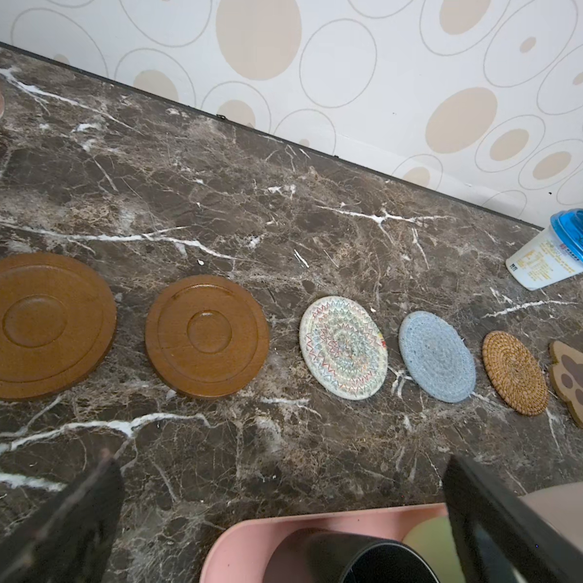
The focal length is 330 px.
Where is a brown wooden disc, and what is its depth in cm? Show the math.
Pixel: (27, 318)
Edges: (25, 254), (25, 398)
Span in the image = 398 - 254 = 144 px
True span ≈ 10.7 cm
Distance from the camera = focal length * true span / span in the image = 330 * 10.7 / 144 = 24.5 cm
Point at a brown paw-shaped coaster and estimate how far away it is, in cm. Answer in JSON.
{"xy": [574, 375], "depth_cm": 47.6}
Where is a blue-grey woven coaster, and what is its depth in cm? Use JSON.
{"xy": [435, 353], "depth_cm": 39.1}
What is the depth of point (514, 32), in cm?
41.9
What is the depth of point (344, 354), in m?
0.339
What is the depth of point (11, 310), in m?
0.243
